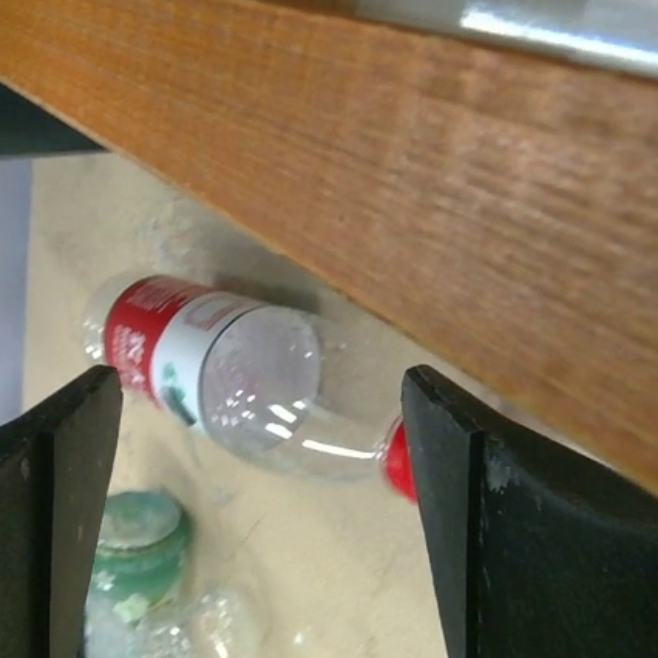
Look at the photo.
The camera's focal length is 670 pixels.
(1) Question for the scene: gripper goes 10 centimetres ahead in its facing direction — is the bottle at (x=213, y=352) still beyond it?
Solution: nope
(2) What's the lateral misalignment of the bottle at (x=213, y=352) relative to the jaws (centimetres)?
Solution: left 1.9 centimetres
